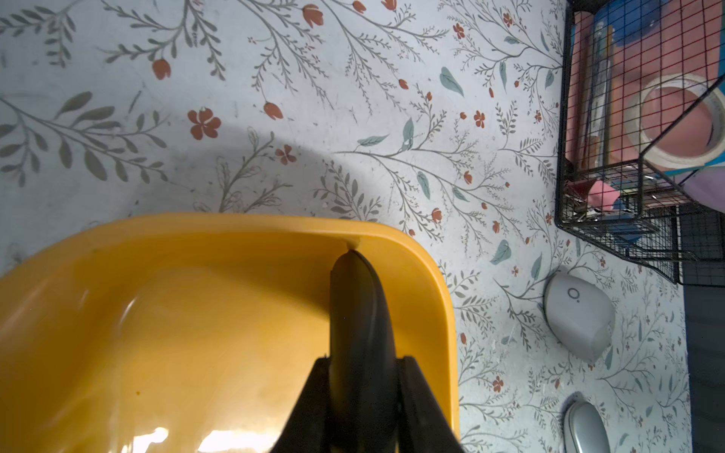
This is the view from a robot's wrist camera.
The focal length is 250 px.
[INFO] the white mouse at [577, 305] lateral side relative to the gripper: Right
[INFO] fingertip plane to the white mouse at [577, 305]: 13.5 centimeters
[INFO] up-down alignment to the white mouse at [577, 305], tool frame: Down 9.8 centimeters
